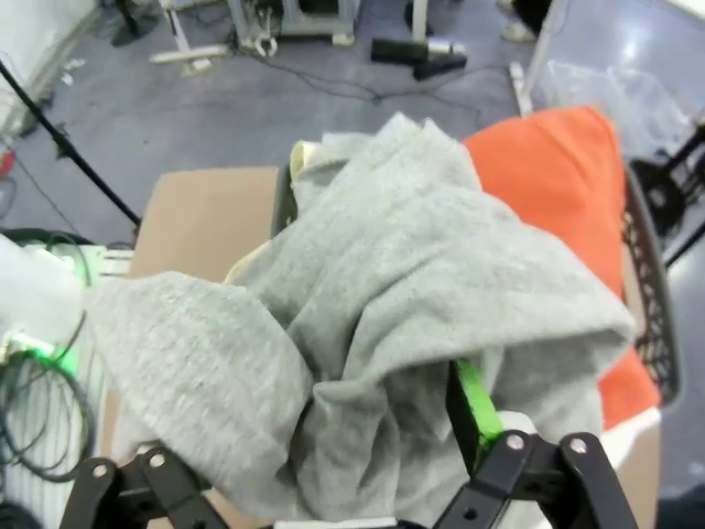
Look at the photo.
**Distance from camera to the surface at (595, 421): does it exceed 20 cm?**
no

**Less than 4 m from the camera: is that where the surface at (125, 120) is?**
yes

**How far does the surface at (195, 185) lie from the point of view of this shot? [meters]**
0.458 m

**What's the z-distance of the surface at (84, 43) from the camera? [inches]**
85.3 in

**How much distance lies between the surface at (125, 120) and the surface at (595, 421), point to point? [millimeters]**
2234 mm

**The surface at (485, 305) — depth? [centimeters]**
12.1 cm

